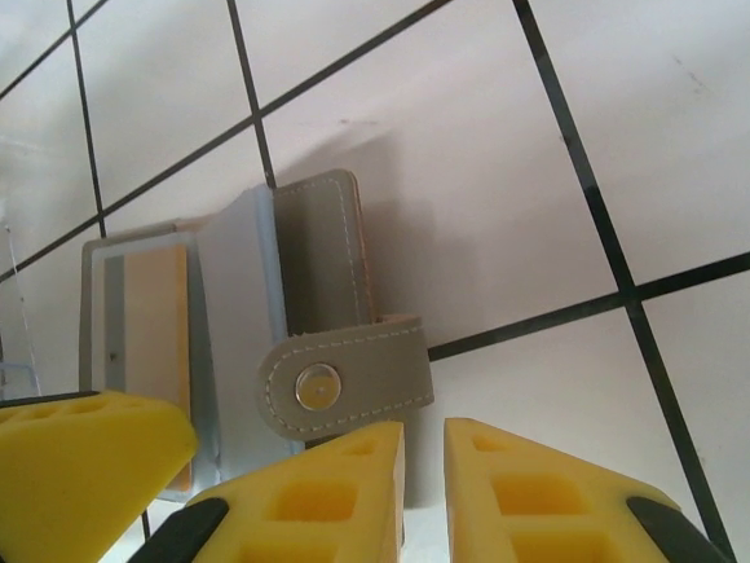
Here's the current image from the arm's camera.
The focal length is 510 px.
Suppose the snap strap at column 347, row 388 leans over sideways onto the tan card at column 158, row 317. Which side of the snap strap at column 347, row 388 should be propped, right or left, camera's view?
left

Wedging a spacer between the tan card at column 158, row 317 and the snap strap at column 347, row 388, should it be placed just right or left of the snap strap at column 347, row 388 in the image?
left

